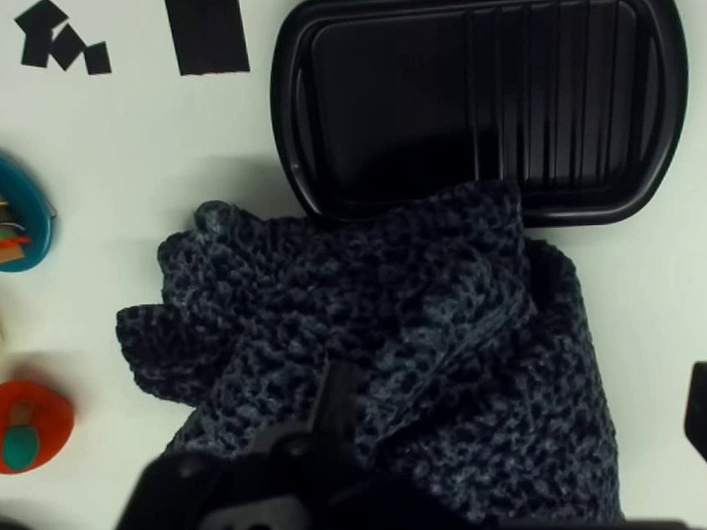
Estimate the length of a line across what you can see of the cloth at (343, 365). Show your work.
Real size ≈ 30.1 cm
Endpoints: (135, 380), (593, 349)
Apparent size = √((593 - 135)² + (380 - 349)²) = 459 px
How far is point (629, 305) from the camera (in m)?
0.465
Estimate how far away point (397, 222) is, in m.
0.345
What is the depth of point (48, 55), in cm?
42.9
